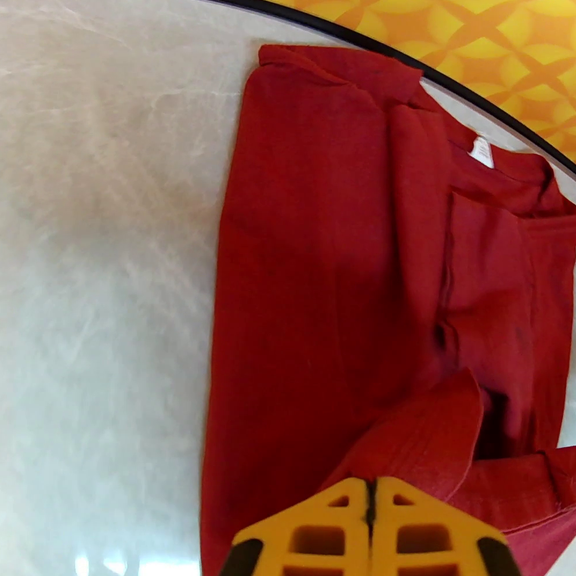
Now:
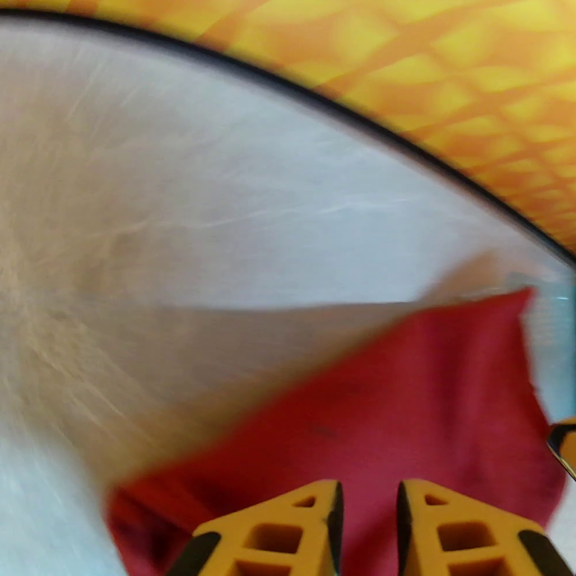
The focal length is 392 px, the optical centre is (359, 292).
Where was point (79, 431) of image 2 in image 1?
[103, 205]
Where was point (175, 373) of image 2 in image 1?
[182, 178]
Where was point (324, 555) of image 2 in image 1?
on the gripper
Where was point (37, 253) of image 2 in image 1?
[108, 102]
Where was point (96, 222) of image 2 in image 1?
[150, 87]
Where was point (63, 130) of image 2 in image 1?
[136, 40]
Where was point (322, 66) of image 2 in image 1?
[330, 3]
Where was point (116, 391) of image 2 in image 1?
[137, 183]
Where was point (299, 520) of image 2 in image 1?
on the gripper
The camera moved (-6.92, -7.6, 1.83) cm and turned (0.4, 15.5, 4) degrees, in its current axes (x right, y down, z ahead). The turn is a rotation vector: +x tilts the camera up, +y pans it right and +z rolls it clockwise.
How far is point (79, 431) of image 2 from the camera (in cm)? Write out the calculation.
Same point in image 1: (103, 205)
Lens distortion: too large to triangulate
Estimated depth ≈ 9.4 cm
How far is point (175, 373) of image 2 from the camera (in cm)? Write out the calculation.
Same point in image 1: (182, 178)
Lens distortion: too large to triangulate
Estimated depth ≈ 12.3 cm
